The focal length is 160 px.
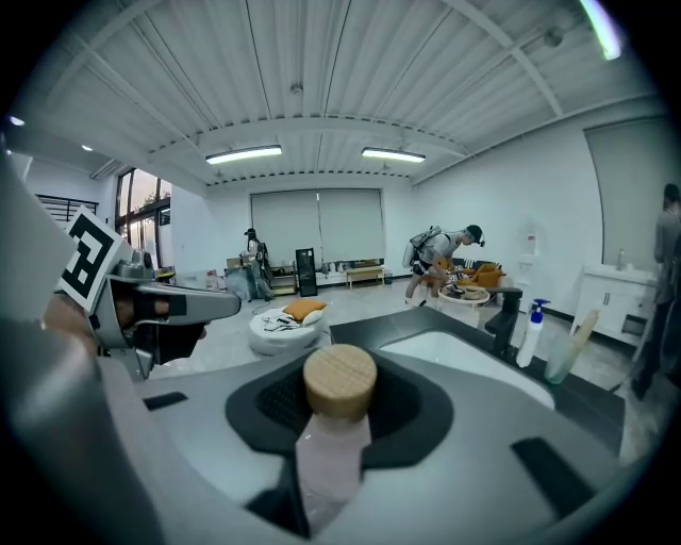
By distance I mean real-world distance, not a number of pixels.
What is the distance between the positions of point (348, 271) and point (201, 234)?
370.8cm

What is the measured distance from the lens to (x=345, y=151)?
2563 millimetres

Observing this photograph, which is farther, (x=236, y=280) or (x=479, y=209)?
(x=236, y=280)

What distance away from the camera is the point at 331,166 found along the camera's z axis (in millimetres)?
3140

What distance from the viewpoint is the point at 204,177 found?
246.7cm

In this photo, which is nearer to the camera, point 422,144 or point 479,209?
point 422,144

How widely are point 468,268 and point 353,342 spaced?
323.5 centimetres

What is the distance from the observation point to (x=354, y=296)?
3.103 m

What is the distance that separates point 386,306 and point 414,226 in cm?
263.2

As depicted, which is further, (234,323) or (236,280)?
(236,280)

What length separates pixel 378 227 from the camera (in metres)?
4.091

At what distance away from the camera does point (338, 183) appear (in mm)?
3583

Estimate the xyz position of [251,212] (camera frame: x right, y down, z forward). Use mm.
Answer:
(-2199, -1391, 3453)

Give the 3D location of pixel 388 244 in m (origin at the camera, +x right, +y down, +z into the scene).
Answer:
(1.186, -0.665, 4.031)

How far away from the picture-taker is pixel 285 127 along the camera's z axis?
1.571m

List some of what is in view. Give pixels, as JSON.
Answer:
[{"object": "bottle", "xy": [336, 442]}]

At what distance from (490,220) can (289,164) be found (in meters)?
3.898

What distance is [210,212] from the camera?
121.18 inches
